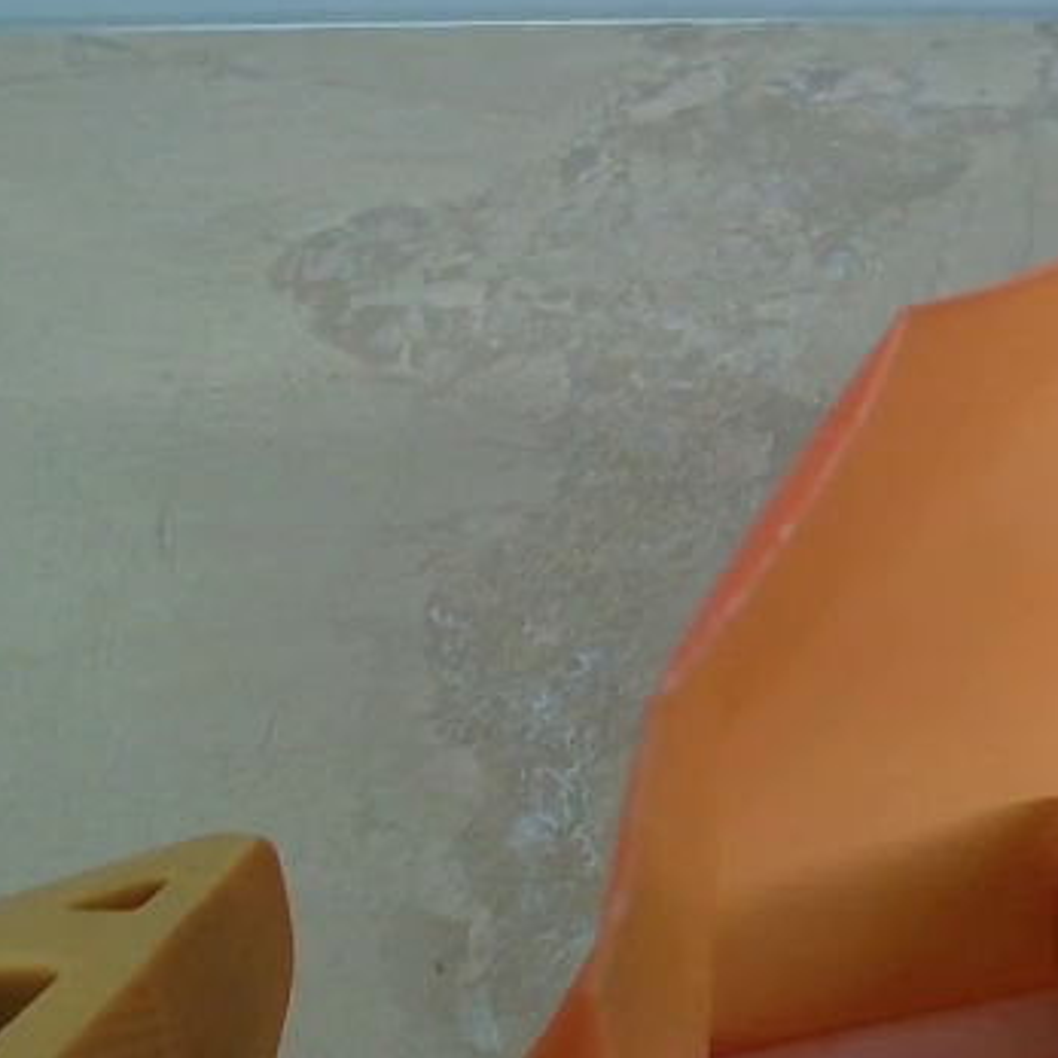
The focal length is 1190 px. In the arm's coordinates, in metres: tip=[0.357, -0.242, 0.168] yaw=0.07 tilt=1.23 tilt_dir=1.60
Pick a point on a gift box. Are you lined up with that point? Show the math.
Gift box: at (897, 1047)
Spot straight below the gripper: (665, 877)
Offset right in the image ≈ 0.017 m
Offset up in the image ≈ -0.011 m
Image right, in the arm's axes = (cos(yaw), sin(yaw)) = (cos(0.07), sin(0.07)) = (0.998, 0.070)
Image up, in the arm's axes = (-sin(yaw), cos(yaw)) = (-0.070, 0.998)
Move = offset right × image right + offset up × image up = 0.017 × (0.998, 0.070) + (-0.011) × (-0.070, 0.998) = (0.018, -0.010) m
Goal = tip + move = (0.357, -0.242) + (0.018, -0.010) = (0.375, -0.252) m
Length of the move = √(0.018² + (-0.010)²) = 0.021 m
Lined up (within 0.02 m)? 0.021 ≥ 0.02, so no
